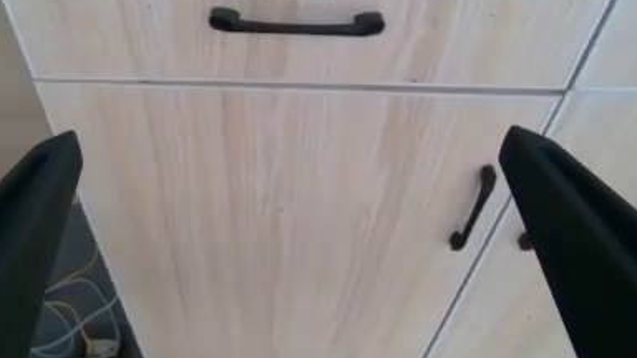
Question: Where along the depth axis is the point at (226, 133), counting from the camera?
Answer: approx. 0.493 m

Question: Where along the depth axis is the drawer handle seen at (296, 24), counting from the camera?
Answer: approx. 0.404 m

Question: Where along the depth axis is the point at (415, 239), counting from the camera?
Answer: approx. 0.651 m

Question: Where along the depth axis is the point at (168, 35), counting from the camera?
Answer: approx. 0.404 m

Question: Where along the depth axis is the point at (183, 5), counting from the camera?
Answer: approx. 0.385 m

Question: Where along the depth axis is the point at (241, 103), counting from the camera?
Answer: approx. 0.463 m

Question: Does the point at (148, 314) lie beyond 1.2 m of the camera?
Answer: no

